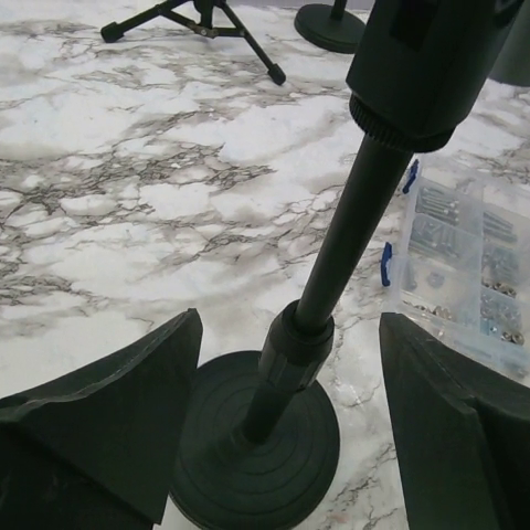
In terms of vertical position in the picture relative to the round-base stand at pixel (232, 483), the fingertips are further up.
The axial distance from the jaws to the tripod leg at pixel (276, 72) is 41.1 cm.
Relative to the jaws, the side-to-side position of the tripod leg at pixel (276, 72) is 3.4 cm left.
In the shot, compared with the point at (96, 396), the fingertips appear higher.
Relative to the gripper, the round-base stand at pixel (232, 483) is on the left.
